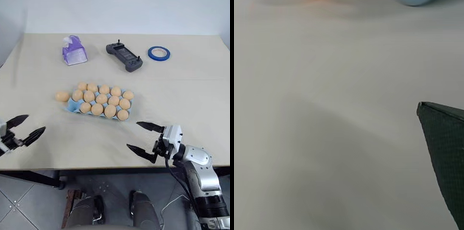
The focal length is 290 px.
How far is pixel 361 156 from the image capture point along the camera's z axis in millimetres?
132

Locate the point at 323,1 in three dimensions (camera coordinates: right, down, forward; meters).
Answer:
(-0.022, -0.100, 0.251)

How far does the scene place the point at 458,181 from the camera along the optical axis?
0.085m

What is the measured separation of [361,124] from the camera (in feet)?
0.487

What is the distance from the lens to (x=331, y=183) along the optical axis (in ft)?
0.399

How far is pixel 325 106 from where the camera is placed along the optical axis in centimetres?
15.8

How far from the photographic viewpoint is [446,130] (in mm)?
91

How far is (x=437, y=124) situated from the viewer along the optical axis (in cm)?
9.6

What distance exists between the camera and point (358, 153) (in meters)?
0.134

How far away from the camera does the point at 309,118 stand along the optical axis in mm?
151
